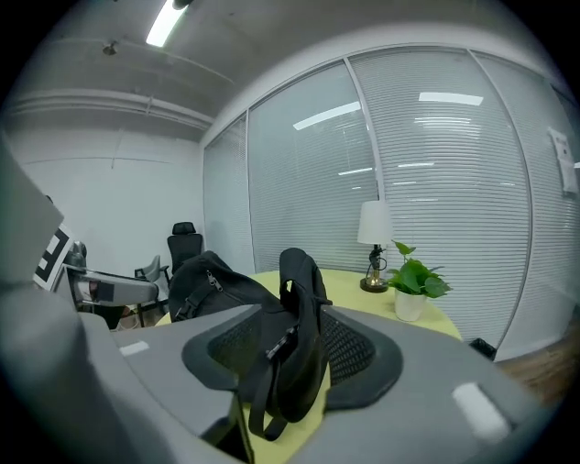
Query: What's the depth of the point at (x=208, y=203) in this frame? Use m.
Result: The depth is 1.781 m.
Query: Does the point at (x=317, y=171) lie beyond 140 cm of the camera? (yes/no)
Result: No
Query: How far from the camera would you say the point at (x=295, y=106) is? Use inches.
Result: Maybe 37.5 in.
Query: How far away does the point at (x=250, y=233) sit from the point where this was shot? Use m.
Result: It's 1.303 m away.
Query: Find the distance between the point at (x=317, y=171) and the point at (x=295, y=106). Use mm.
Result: Just about 671 mm.
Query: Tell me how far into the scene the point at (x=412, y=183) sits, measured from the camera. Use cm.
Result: 60.0 cm, roughly.
